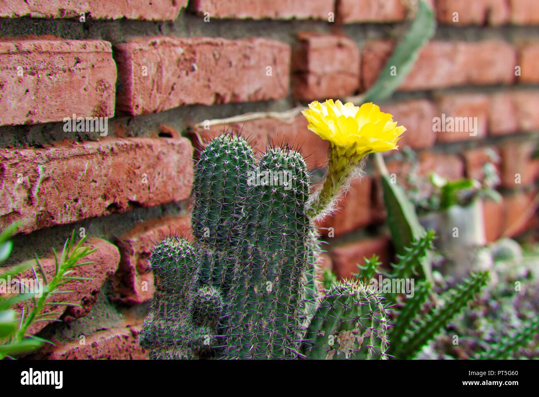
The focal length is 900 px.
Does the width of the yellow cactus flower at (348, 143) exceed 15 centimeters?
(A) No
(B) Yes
(A) No
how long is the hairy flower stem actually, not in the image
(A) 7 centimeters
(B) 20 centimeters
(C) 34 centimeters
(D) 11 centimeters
(A) 7 centimeters
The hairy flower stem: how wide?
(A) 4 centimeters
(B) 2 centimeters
(B) 2 centimeters
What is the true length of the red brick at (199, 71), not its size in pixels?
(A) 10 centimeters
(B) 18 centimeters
(B) 18 centimeters
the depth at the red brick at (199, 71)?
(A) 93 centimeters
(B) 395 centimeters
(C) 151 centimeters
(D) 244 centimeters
(A) 93 centimeters
